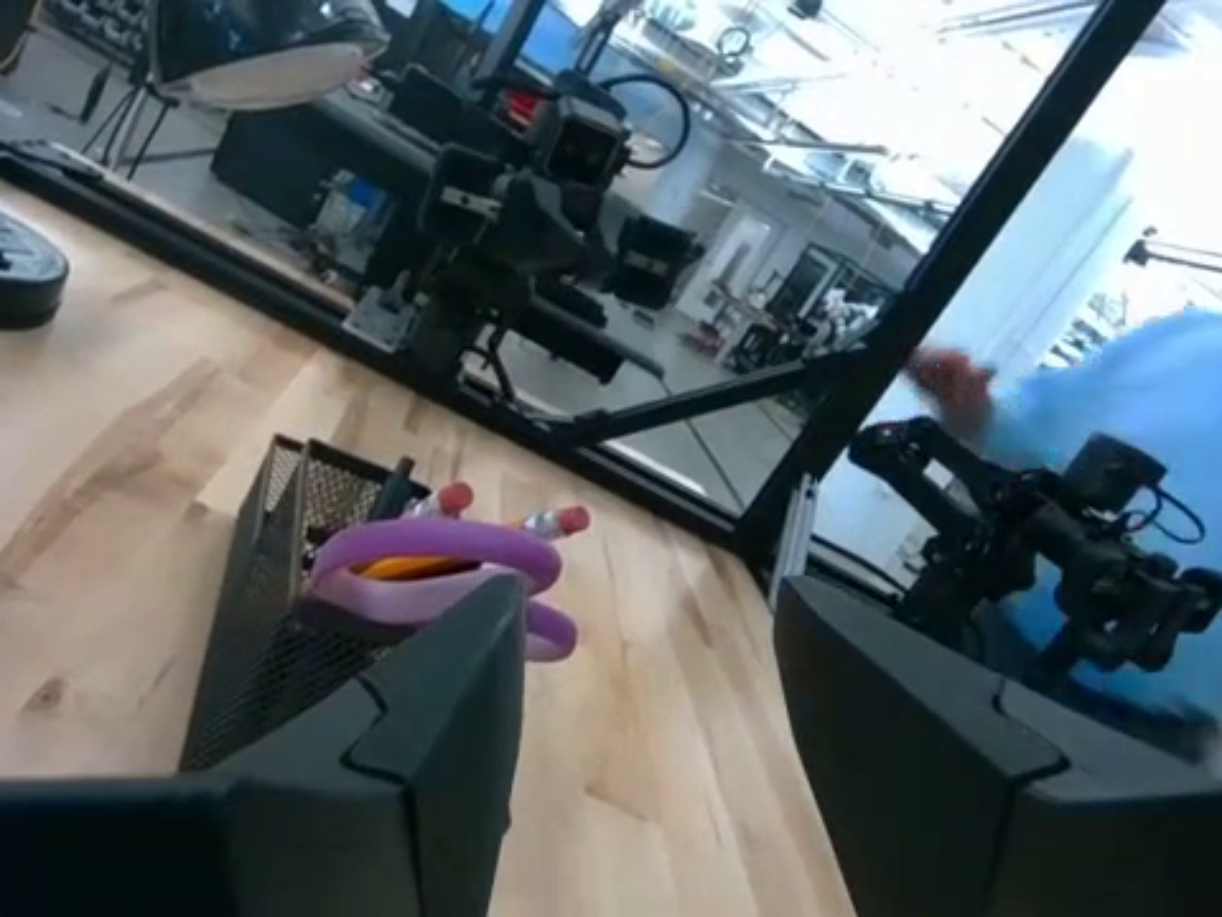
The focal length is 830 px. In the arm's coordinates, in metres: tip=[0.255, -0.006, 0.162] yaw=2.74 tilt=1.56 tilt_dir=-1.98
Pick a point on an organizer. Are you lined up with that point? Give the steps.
Organizer: at (281, 635)
Going straight down, the gripper lands: below the picture
Gap right in the picture: about -0.046 m
Gap up in the picture: about 0.110 m
Picture right, in the arm's axes = (cos(yaw), sin(yaw)) = (cos(2.74), sin(2.74)) = (-0.920, 0.391)
Picture up, in the arm's axes = (-sin(yaw), cos(yaw)) = (-0.391, -0.920)
Move = gap right * picture right + gap up * picture up = -0.046 * (-0.920, 0.391) + 0.110 * (-0.391, -0.920) = (-0.001, -0.119) m
Target = tip + move = (0.255, -0.006) + (-0.001, -0.119) = (0.254, -0.125) m
Length of the move = sqrt((-0.001)^2 + (-0.119)^2) = 0.119 m
Lined up (within 0.02 m)? 0.119 >= 0.02, so no
